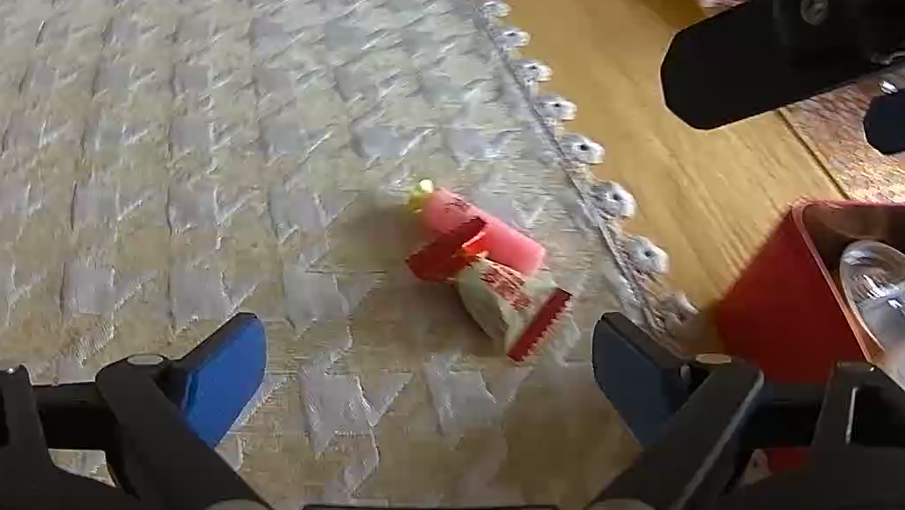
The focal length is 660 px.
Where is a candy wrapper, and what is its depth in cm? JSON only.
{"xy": [516, 308], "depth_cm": 24.0}
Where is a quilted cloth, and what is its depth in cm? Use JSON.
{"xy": [65, 138], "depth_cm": 27.9}
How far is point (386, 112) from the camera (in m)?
0.33
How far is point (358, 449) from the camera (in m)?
0.20
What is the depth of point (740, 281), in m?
0.25
